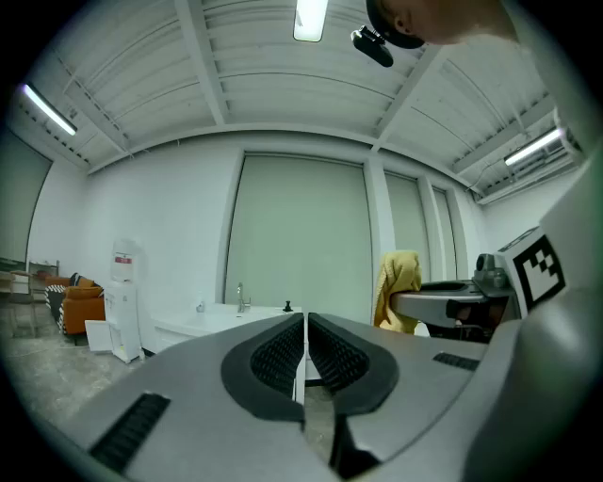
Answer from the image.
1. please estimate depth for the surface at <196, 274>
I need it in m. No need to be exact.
1.1
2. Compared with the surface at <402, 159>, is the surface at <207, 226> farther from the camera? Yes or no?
no
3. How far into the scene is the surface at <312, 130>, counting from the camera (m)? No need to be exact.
1.4
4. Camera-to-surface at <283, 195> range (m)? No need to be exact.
1.5
